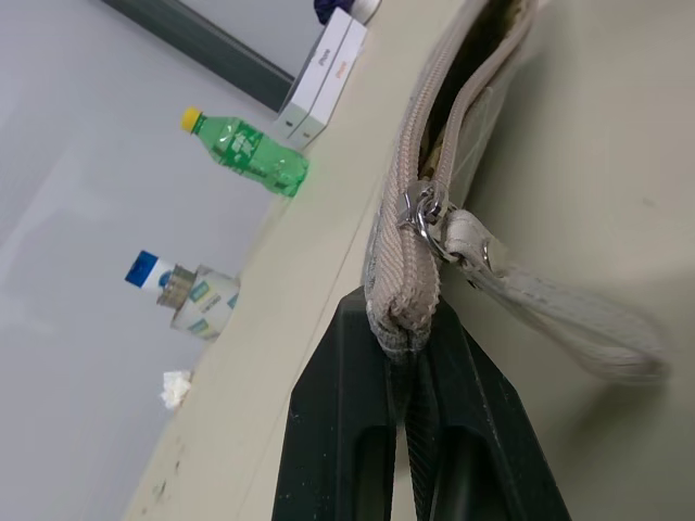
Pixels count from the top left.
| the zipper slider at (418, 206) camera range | 0.074 metres |
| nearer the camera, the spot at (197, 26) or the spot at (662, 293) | the spot at (662, 293) |
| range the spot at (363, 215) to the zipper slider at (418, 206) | 0.231 metres |
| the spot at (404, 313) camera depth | 0.065 metres |
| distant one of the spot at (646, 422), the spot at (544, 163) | the spot at (544, 163) |
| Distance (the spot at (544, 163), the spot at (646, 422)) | 0.098 metres |
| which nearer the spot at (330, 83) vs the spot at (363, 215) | the spot at (363, 215) |
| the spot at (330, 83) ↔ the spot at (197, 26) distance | 0.454 metres |
